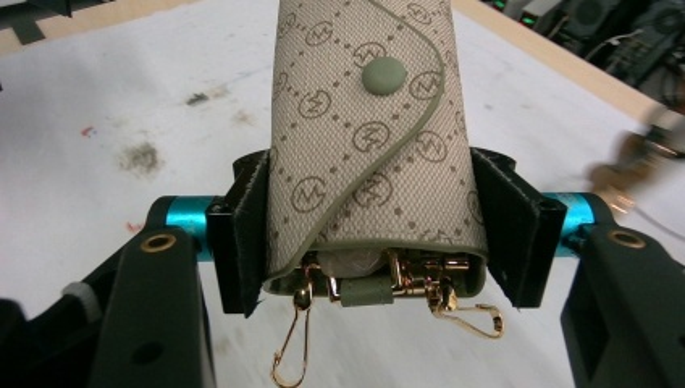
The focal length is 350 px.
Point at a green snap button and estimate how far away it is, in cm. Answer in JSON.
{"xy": [383, 76], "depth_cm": 8.8}
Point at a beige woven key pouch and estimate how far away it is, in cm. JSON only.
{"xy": [372, 138], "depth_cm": 8.5}
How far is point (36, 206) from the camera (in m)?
0.215
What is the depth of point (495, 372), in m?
0.172
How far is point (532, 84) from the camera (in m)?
0.305
